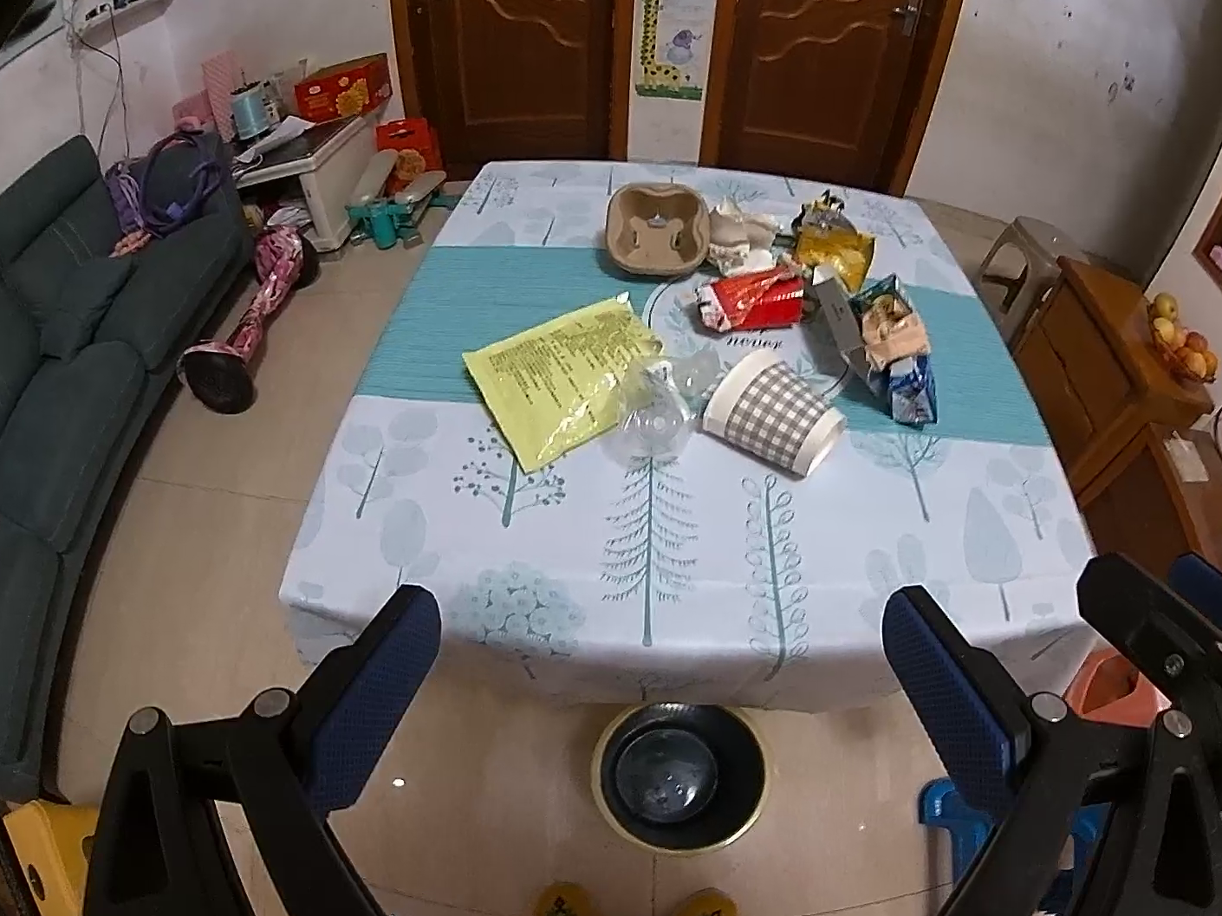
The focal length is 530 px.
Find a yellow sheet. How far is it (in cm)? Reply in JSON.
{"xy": [563, 380], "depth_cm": 40.1}
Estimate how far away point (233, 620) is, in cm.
83.5
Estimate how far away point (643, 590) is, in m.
0.326
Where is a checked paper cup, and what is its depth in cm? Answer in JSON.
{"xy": [776, 414], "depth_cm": 36.1}
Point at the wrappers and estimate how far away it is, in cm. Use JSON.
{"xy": [897, 349], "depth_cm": 38.8}
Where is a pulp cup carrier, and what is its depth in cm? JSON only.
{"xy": [659, 232], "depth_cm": 53.1}
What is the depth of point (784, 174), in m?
2.116
